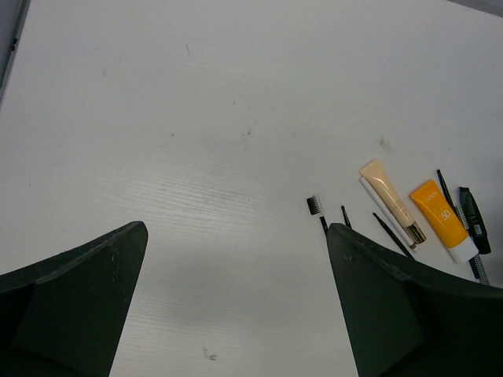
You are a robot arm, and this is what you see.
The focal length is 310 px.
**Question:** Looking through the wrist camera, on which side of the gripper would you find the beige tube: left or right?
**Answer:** Right.

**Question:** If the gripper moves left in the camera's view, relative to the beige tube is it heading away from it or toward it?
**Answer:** Away from it.

